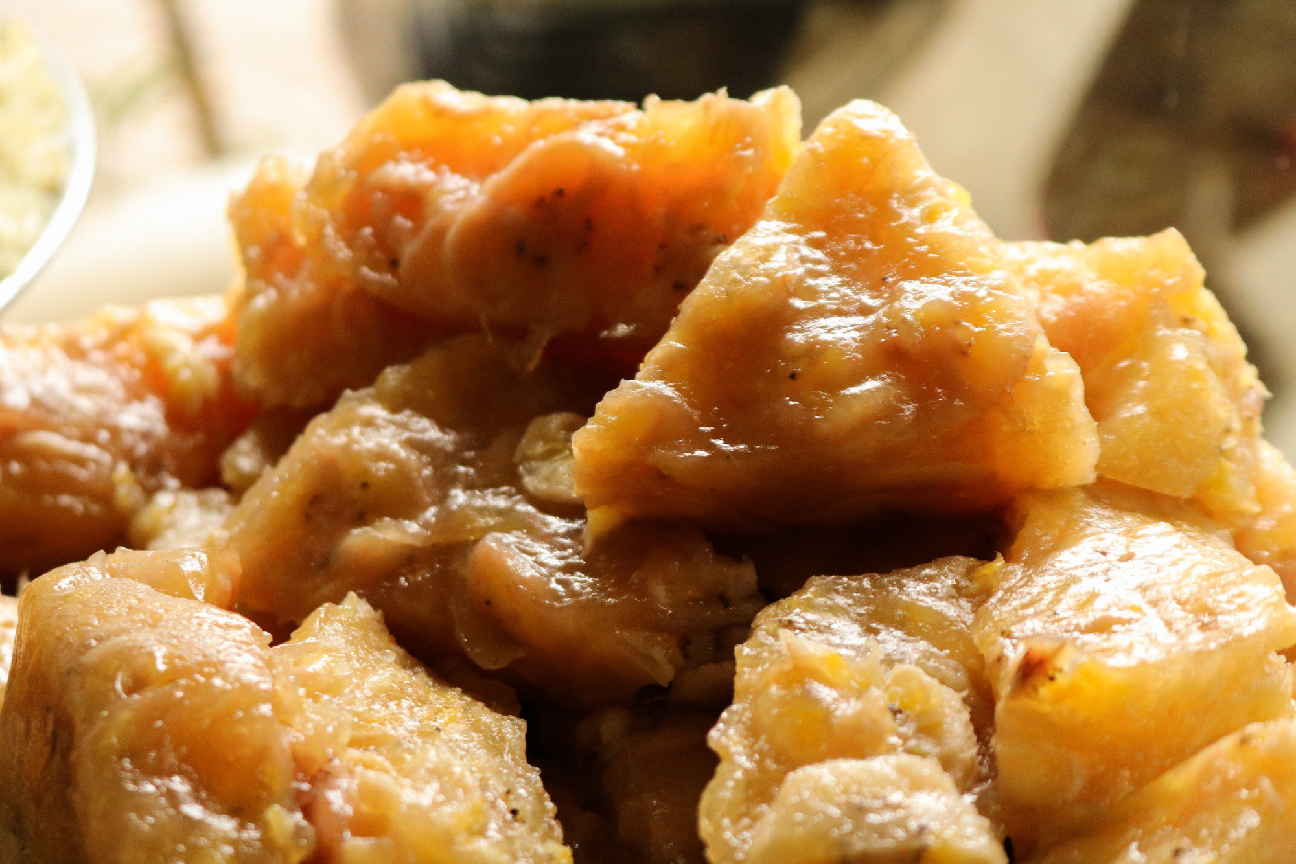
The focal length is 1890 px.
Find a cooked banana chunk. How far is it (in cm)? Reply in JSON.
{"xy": [495, 229], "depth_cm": 17.4}
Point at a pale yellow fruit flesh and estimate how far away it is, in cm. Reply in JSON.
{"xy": [478, 534], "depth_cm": 16.7}
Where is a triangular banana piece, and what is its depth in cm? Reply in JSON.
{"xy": [842, 361], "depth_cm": 15.4}
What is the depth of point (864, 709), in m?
0.141
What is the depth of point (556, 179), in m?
0.174
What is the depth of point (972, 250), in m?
0.157
